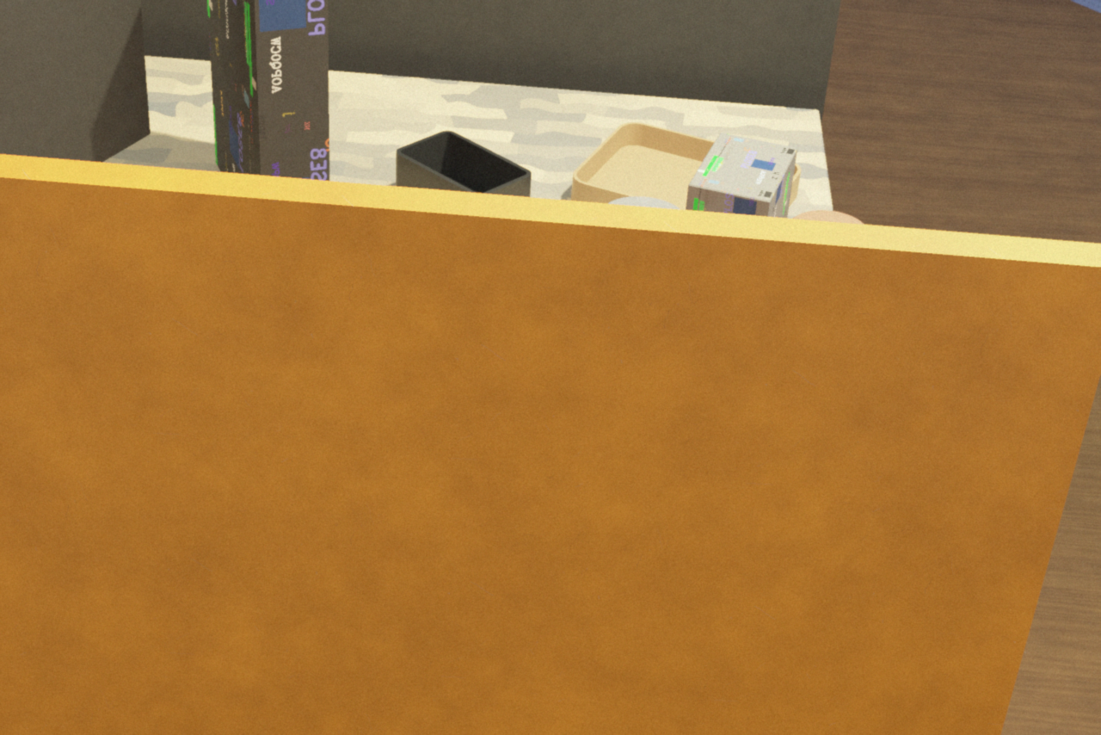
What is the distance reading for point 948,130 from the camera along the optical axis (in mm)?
3870

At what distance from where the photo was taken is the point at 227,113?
60.58 inches

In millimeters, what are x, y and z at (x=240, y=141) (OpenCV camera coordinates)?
(-260, -189, 1503)

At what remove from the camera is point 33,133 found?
4.487ft

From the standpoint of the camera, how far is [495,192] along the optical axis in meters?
1.523

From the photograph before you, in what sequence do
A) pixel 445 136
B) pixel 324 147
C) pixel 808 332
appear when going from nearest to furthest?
pixel 808 332
pixel 324 147
pixel 445 136

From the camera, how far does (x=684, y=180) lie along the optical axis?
1.653 meters

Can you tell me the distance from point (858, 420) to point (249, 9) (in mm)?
755

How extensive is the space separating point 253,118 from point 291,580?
650 millimetres

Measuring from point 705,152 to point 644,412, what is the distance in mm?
910

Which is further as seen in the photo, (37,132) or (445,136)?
(445,136)

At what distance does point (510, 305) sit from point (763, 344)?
0.111m

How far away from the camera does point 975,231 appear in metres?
3.501

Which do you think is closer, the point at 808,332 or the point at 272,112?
the point at 808,332

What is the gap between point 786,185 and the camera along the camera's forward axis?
135.0cm

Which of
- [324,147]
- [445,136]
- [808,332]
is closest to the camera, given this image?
[808,332]

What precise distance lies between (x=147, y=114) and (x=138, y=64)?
0.047 meters

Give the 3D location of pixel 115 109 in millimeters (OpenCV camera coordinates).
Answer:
(-351, -208, 1448)

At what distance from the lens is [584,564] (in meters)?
0.853

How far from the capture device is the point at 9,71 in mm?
1322

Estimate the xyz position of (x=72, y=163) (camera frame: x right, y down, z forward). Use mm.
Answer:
(-205, -88, 770)

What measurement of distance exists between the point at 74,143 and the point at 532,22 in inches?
22.15

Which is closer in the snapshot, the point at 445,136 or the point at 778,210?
the point at 778,210
